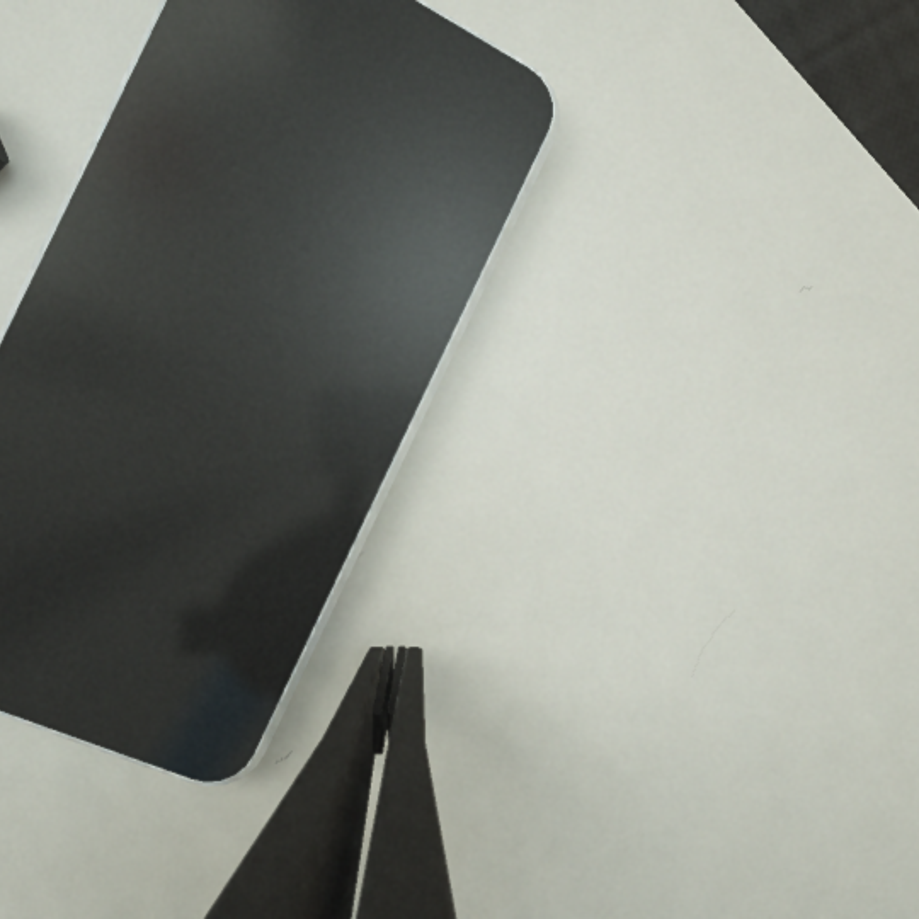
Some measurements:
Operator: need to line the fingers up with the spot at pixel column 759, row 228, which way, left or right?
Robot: Right.
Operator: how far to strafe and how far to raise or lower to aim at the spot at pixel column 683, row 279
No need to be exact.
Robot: Right: 64 mm, up: 79 mm.
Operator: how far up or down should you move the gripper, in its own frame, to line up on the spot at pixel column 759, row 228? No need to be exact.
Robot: Up: 90 mm.
